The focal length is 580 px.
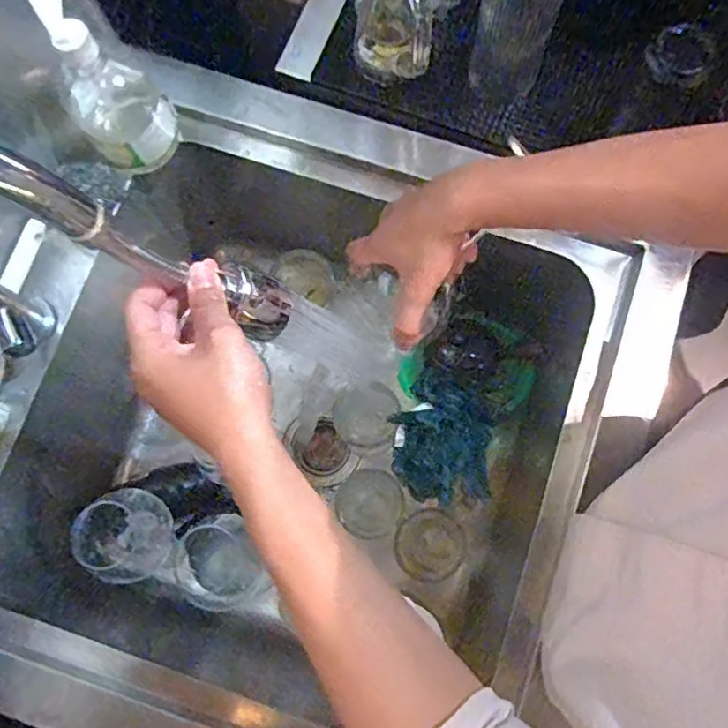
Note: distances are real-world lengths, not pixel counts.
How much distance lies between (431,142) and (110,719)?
2.031 feet

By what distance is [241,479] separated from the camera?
0.34 meters

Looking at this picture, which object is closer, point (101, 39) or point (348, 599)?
point (348, 599)

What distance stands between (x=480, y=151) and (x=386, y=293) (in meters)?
0.23

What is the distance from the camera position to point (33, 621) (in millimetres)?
528

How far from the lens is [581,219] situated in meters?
0.39

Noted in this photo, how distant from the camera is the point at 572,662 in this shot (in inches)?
13.29

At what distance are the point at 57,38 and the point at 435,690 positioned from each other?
0.56m

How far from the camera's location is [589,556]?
382mm

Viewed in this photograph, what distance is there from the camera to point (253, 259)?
2.729 feet

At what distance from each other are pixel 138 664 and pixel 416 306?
406 mm

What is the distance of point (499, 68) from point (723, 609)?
53.1cm

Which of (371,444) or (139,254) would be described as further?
(371,444)

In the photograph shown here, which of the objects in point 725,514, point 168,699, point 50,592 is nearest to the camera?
point 725,514

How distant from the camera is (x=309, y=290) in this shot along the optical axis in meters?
0.85

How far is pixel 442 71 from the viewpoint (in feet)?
1.98

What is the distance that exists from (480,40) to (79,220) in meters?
0.46

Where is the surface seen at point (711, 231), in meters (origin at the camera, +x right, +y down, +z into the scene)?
(0.216, -0.082, 0.361)

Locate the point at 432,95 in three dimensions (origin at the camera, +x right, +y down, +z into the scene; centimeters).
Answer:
(7.1, -27.4, 61.5)

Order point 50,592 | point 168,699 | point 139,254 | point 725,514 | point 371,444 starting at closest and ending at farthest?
point 725,514
point 139,254
point 168,699
point 50,592
point 371,444

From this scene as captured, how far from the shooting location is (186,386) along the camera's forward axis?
1.115 ft

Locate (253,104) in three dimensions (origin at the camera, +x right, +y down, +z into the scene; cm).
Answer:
(-11.4, -27.0, 63.2)

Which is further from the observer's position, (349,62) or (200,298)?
(349,62)
